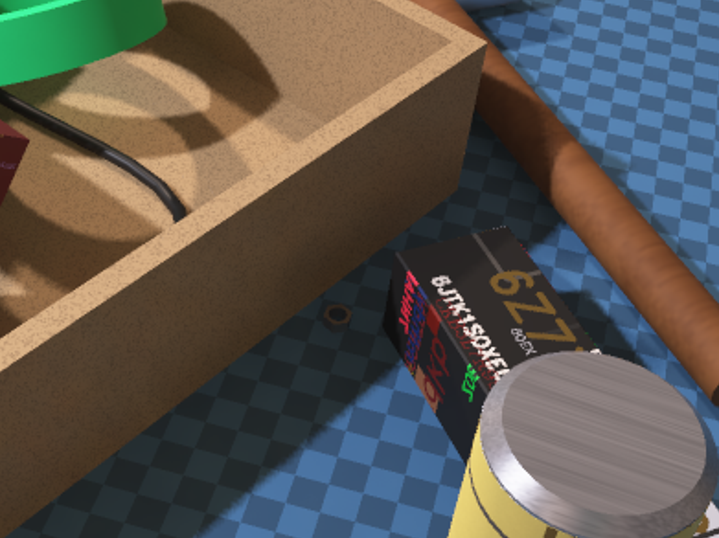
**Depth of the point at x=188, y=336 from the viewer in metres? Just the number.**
0.430

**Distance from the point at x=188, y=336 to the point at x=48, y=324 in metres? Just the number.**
0.069

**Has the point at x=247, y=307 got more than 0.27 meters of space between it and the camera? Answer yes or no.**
yes

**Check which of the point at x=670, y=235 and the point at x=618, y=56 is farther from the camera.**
point at x=618, y=56

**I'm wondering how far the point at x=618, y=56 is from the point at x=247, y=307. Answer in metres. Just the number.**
0.267

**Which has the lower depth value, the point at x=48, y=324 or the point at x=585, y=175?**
point at x=48, y=324

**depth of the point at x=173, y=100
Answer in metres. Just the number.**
0.565

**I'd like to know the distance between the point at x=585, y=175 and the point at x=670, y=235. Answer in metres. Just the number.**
0.048

